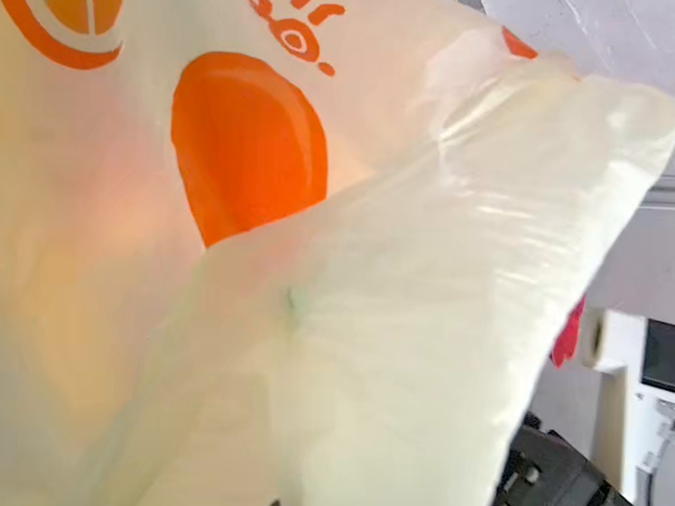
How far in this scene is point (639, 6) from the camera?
592 millimetres

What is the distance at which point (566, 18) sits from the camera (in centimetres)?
62.9

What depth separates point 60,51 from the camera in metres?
0.17

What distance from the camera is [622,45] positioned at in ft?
2.13
